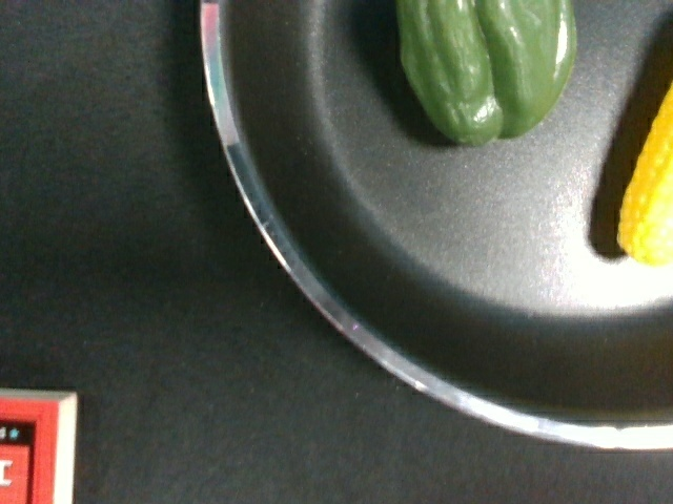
[request] What's the distance between the green vegetable at (x=486, y=63) and the pan at (x=421, y=264)? Measure in centimetres. Number only.
[reply] 6.7
[request] What's the distance between the spot at (x=184, y=400) and the spot at (x=199, y=452)? Measure in centimetres. Number only.
[reply] 1.8
[request] What's the distance between the spot at (x=394, y=26) and the spot at (x=8, y=470)? Measure in centimetres. Number only.
[reply] 19.3
[request] What's the distance between the spot at (x=367, y=480) and the spot at (x=379, y=348)? Measure in centimetres. Number only.
[reply] 6.3
